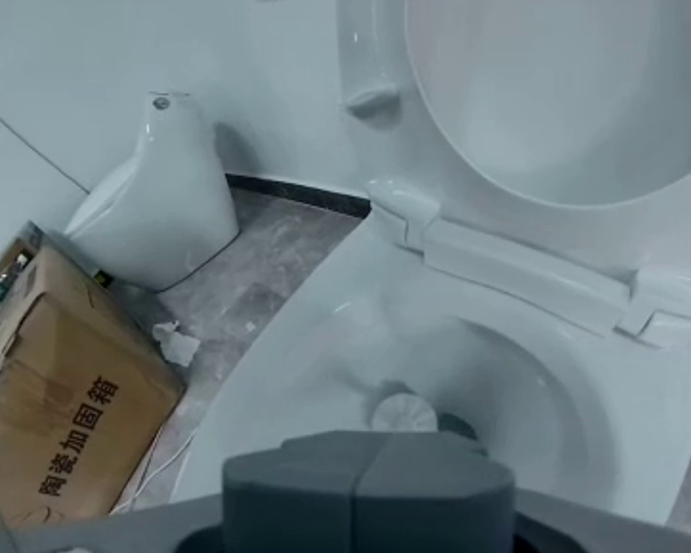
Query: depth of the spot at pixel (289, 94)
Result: The depth is 34.0 in.
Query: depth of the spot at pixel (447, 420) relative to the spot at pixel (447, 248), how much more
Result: Looks like 5.2 in.
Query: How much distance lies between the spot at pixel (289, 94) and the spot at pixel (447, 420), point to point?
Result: Just about 38.8 in.
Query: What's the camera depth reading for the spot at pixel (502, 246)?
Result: Its depth is about 8.6 in.
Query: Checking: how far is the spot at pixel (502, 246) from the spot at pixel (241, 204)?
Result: Looks like 55.9 in.
